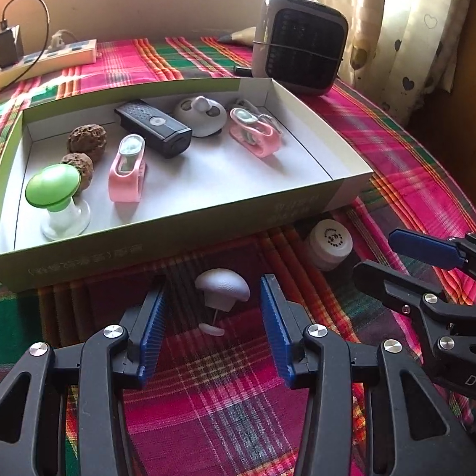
| nearest to cam (the small grey mushroom-shaped knob near column 224, row 286|the black remote near column 165, row 135) | the small grey mushroom-shaped knob |
